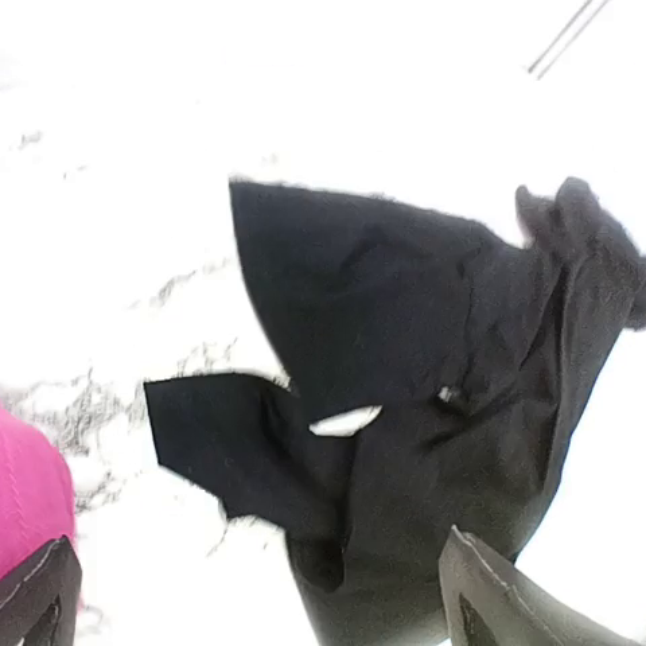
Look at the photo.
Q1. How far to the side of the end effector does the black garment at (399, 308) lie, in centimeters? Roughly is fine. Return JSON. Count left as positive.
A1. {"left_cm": -11}

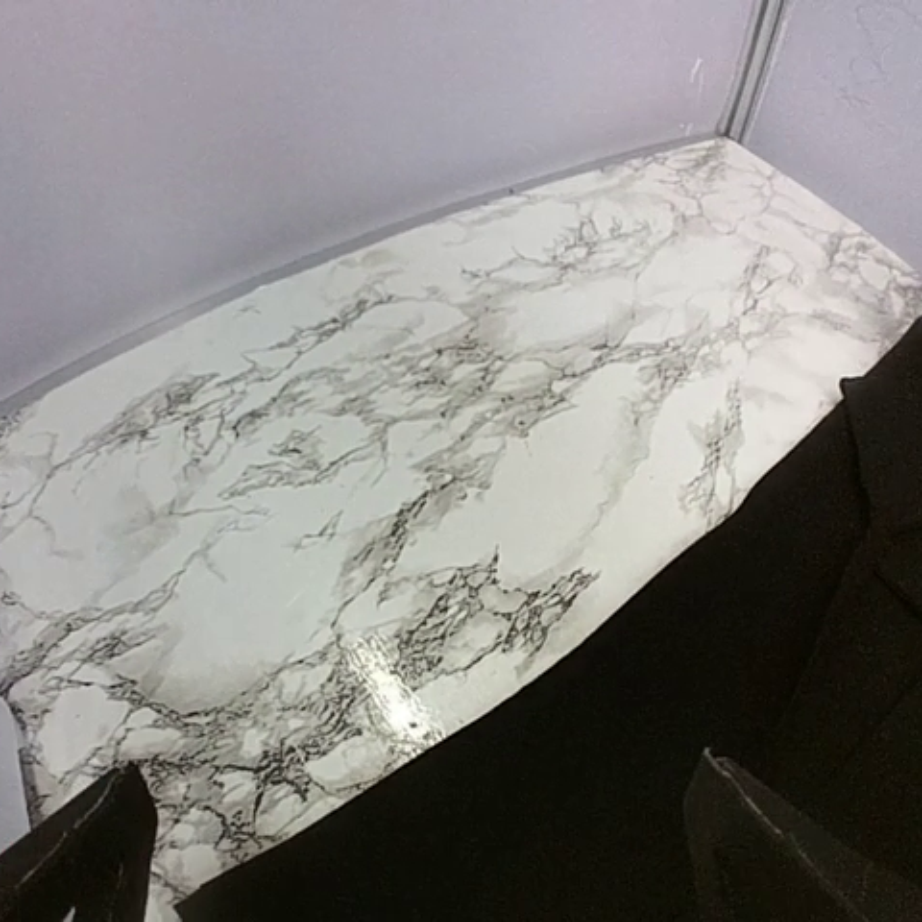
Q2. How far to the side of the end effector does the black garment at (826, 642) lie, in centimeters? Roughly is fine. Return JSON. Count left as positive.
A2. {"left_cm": -23}

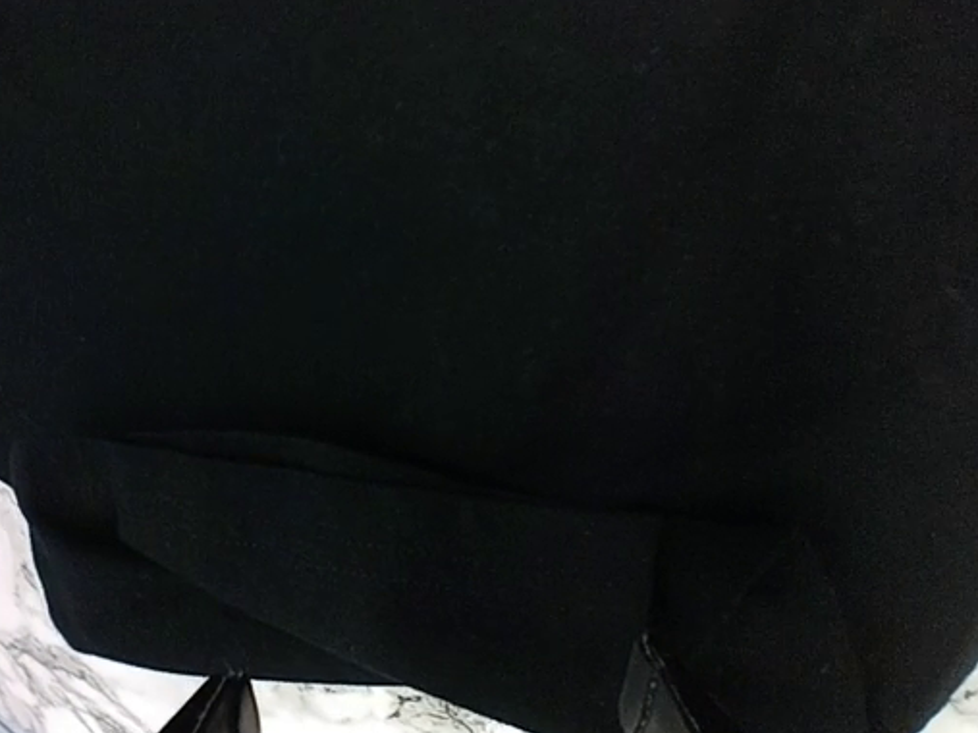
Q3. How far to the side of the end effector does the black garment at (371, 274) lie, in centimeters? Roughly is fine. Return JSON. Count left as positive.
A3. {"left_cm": 1}

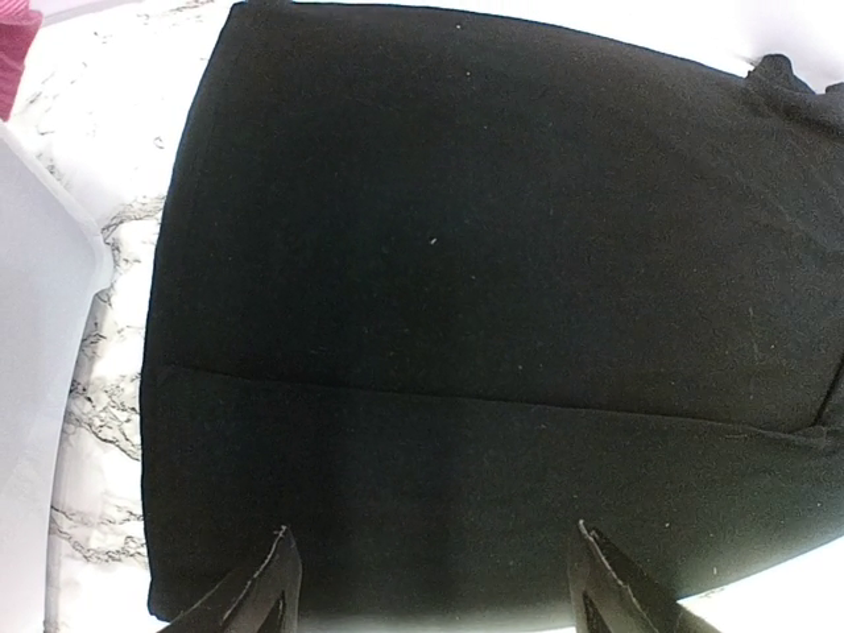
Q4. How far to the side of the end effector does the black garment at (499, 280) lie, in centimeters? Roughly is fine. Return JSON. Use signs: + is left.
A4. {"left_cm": -4}

